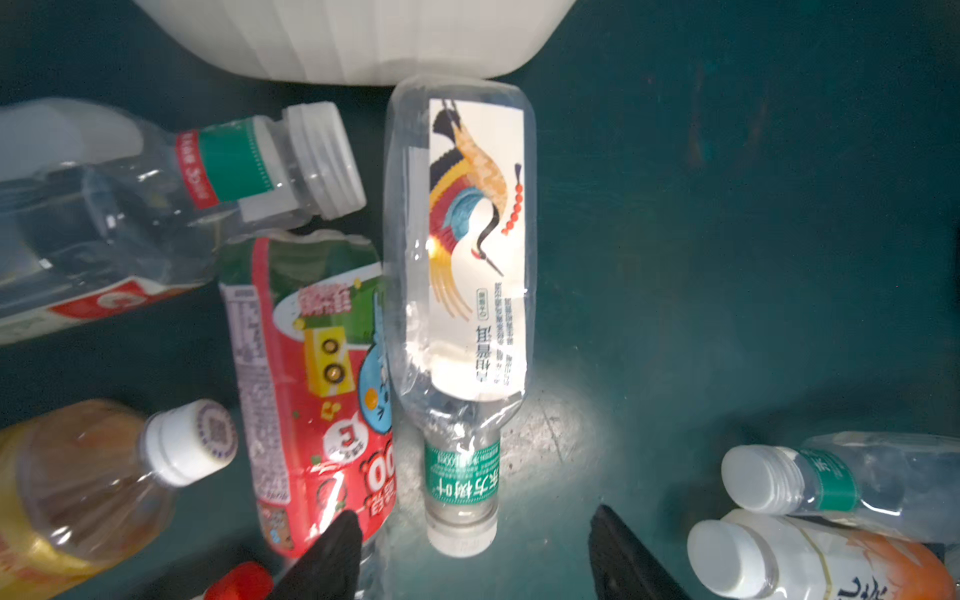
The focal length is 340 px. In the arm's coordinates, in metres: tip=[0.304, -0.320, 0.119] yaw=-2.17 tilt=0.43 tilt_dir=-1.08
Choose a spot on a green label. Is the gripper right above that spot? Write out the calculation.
Green label: pixel (461, 473)
Going straight down, the gripper lands at: (442, 429)
Error right in the image ~ 0.010 m
Error up in the image ~ -0.023 m
Image right, in the arm's axes = (cos(yaw), sin(yaw)) = (cos(-2.17), sin(-2.17)) = (-0.564, -0.826)
Image up, in the arm's axes = (-sin(yaw), cos(yaw)) = (0.826, -0.564)
Move = error right * image right + error up * image up = 0.010 * (-0.564, -0.826) + (-0.023) * (0.826, -0.564) = (-0.025, 0.005) m
Goal = tip + move = (0.304, -0.320) + (-0.025, 0.005) = (0.279, -0.315) m
Distance to move = sqrt((-0.025)**2 + 0.005**2) = 0.025 m
Lined up (within 0.02 m)? 0.025 >= 0.02, so no
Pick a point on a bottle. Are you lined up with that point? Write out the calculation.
Bottle: pixel (868, 473)
Going straight down, the gripper lands at: (442, 429)
Error right in the image ~ 0.280 m
Error up in the image ~ -0.052 m
Image right, in the arm's axes = (cos(yaw), sin(yaw)) = (cos(-2.17), sin(-2.17)) = (-0.564, -0.826)
Image up, in the arm's axes = (-sin(yaw), cos(yaw)) = (0.826, -0.564)
Move = error right * image right + error up * image up = 0.280 * (-0.564, -0.826) + (-0.052) * (0.826, -0.564) = (-0.201, -0.202) m
Goal = tip + move = (0.304, -0.320) + (-0.201, -0.202) = (0.103, -0.522) m
Distance to move = sqrt((-0.201)**2 + (-0.202)**2) = 0.285 m
Lined up (within 0.02 m)? 0.285 >= 0.02, so no
